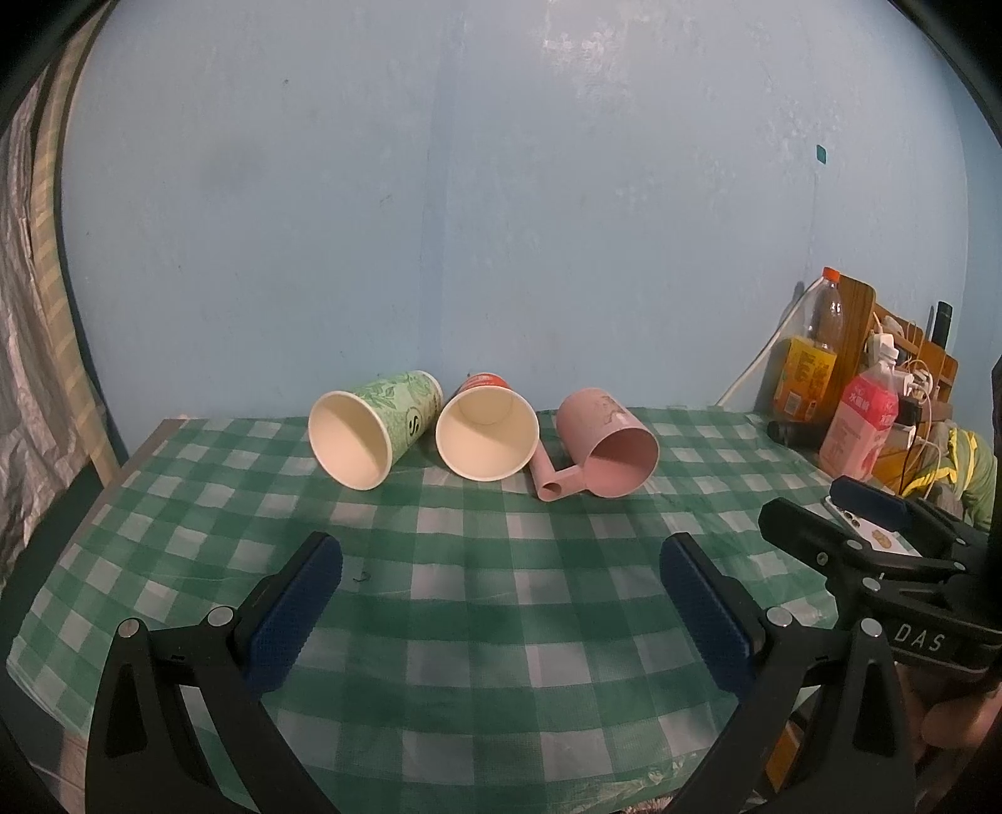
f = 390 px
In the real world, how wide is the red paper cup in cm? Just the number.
9.2
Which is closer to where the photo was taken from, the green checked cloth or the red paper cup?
green checked cloth
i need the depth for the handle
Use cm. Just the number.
31.9
